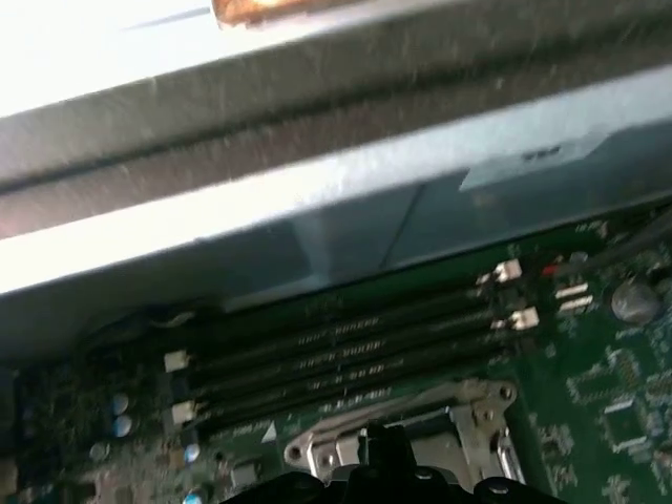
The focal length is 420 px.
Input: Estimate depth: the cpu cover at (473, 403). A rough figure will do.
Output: ~17cm.
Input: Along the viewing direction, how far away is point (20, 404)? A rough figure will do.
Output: ~18cm.
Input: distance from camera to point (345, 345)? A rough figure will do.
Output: ~18cm.
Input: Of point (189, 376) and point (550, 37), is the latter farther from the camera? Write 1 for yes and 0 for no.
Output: 0
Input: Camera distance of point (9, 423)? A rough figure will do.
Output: ~17cm.
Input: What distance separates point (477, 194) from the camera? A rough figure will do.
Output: ~10cm.
